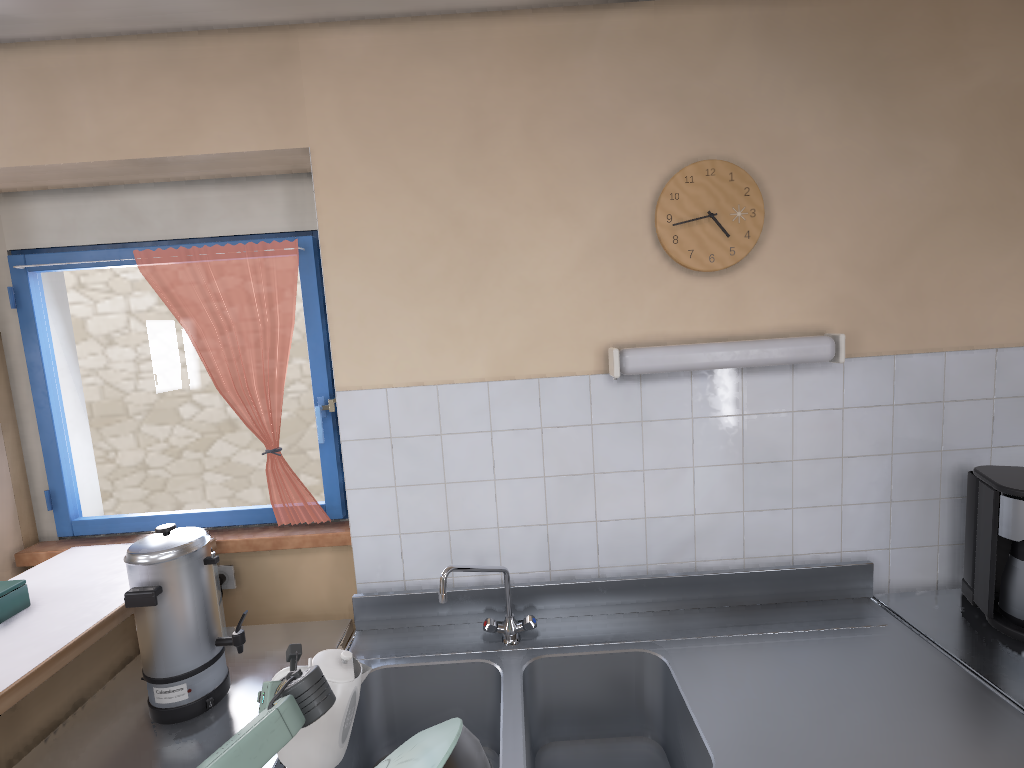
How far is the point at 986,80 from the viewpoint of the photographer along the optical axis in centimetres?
139.2

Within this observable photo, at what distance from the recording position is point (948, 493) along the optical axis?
5.006 feet

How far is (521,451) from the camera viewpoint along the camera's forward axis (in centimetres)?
150.1

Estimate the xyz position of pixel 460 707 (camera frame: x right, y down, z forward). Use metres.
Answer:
(-0.142, 0.890, 1.380)

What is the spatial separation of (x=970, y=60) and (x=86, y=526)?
307.5cm

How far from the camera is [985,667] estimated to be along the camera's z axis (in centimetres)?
122.1

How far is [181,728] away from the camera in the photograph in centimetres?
119.4

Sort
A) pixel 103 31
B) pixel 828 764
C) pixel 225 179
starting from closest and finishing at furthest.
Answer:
pixel 828 764 < pixel 103 31 < pixel 225 179

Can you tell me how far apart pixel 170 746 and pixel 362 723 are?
429 millimetres

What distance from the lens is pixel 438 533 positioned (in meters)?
1.529

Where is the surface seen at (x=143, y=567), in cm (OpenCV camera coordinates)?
(-85.4, 42.5, 116.1)

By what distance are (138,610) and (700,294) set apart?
5.435ft

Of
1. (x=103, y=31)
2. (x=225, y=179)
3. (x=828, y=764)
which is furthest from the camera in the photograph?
(x=225, y=179)

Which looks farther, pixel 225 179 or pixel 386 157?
pixel 225 179

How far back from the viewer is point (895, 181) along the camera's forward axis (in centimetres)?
142.2

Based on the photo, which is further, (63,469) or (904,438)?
(63,469)

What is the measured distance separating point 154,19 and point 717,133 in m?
1.530

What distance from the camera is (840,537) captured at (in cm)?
154.0

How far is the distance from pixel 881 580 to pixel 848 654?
0.391 meters

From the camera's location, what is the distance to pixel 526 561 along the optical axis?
60.69 inches

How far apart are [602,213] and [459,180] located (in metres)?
0.415

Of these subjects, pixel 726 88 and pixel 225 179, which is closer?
pixel 726 88

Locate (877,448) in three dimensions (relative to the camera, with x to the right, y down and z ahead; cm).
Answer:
(109.9, 19.4, 150.8)
